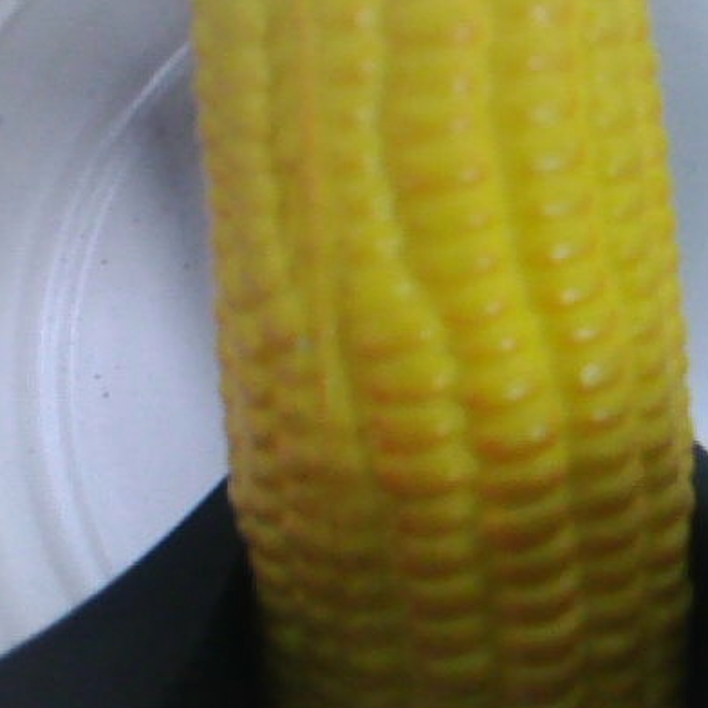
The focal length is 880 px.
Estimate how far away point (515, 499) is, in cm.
7.9
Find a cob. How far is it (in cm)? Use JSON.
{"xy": [428, 89], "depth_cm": 7.5}
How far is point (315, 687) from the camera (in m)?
0.086
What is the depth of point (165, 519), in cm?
16.0
